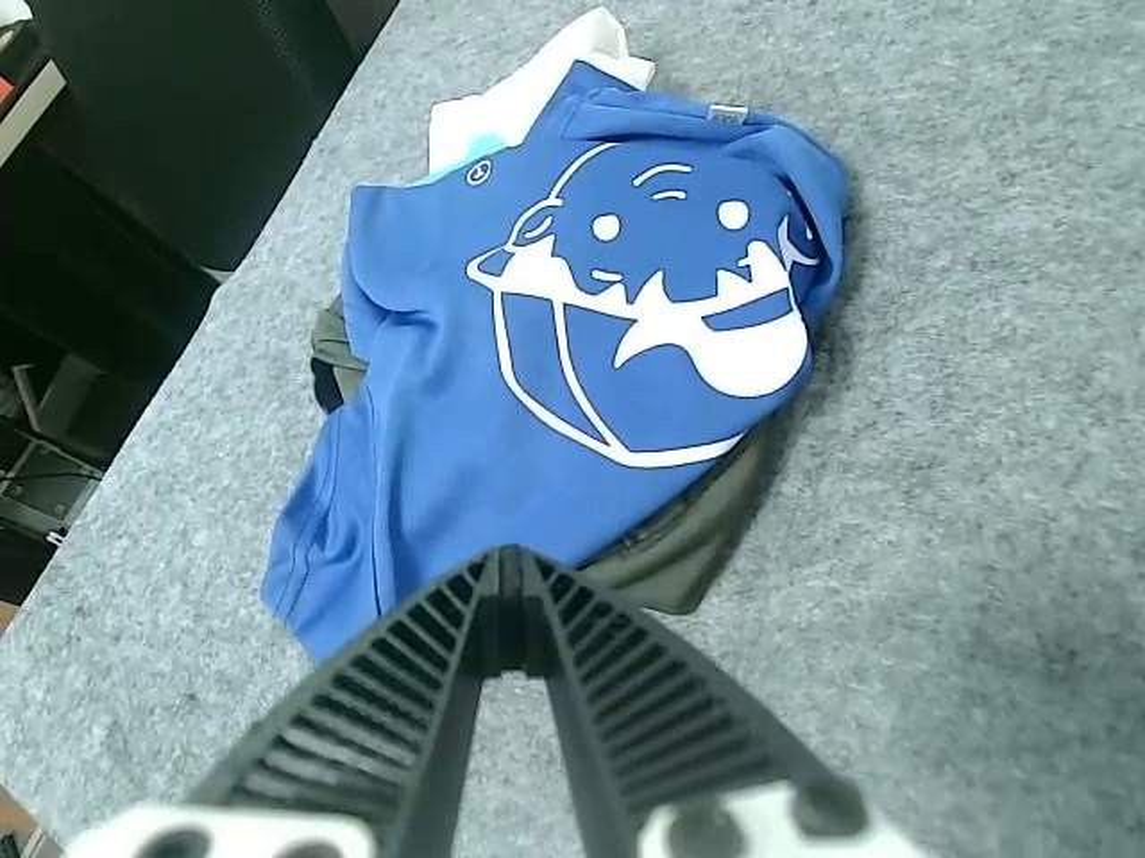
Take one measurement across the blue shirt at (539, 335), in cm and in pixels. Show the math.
True size ≈ 23.9 cm
Endpoints: (304, 469), (839, 165)
Size in pixels = √((839 - 304)² + (469 - 165)²) = 615 px
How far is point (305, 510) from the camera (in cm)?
32.3
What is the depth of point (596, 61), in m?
0.357
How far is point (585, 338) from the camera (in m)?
0.264
